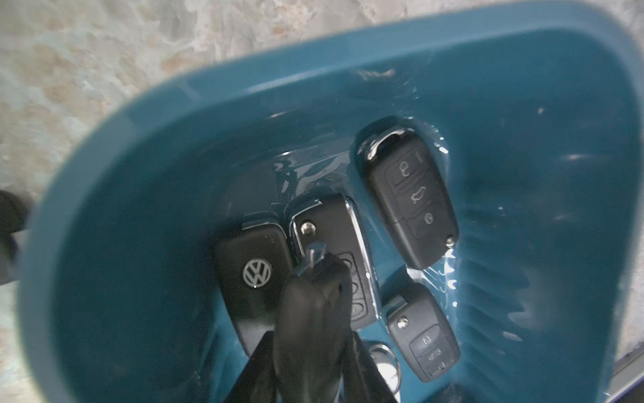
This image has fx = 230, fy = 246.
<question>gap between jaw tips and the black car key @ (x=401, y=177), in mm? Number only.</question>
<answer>76</answer>
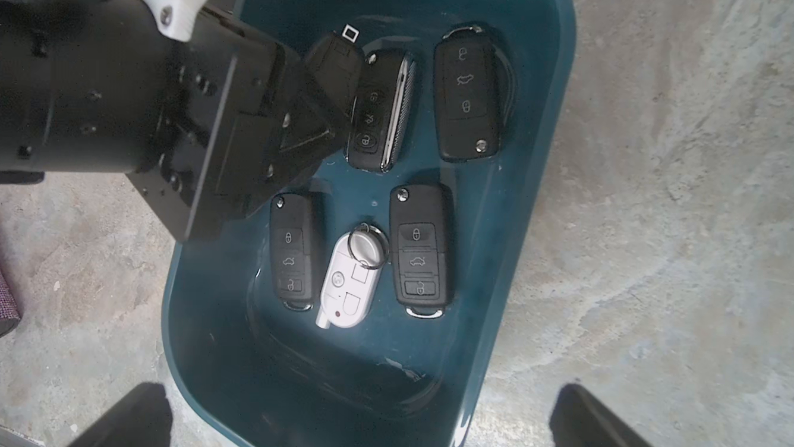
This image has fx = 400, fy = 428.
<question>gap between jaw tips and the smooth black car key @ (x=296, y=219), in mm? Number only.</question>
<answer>159</answer>
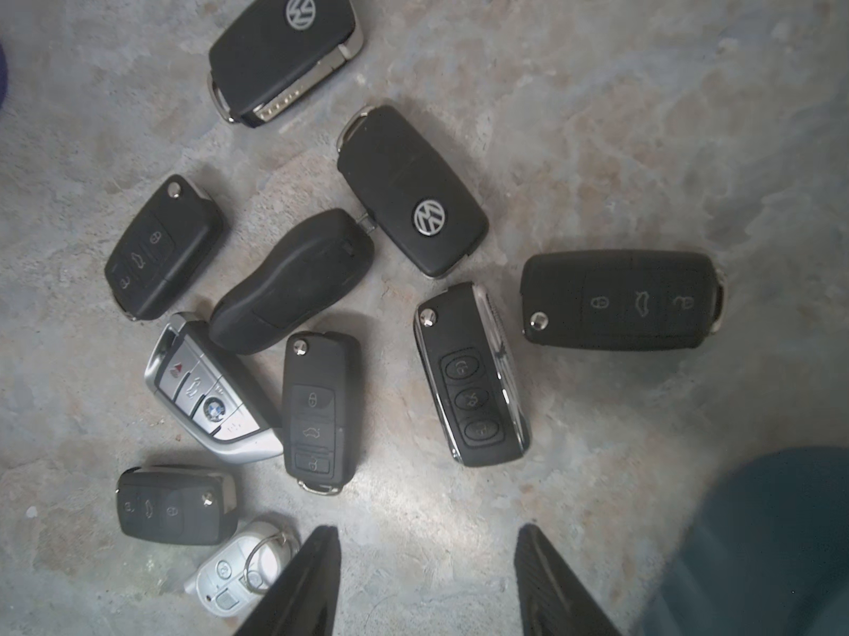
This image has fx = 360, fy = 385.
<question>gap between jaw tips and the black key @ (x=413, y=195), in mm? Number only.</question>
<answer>113</answer>
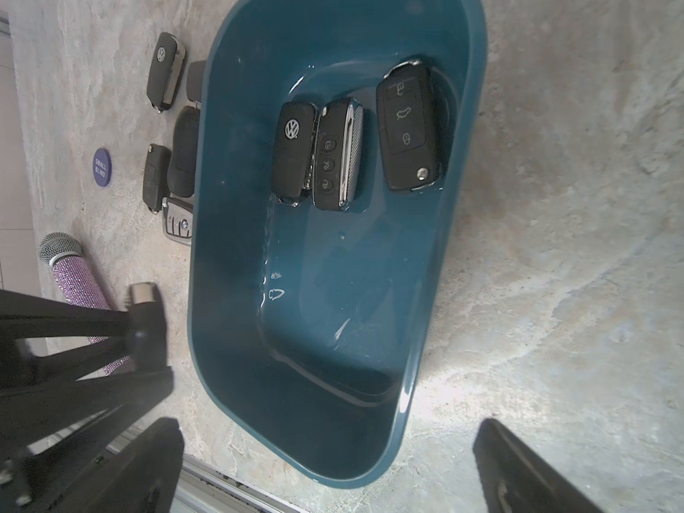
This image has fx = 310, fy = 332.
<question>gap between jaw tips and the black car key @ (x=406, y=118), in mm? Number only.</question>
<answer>154</answer>
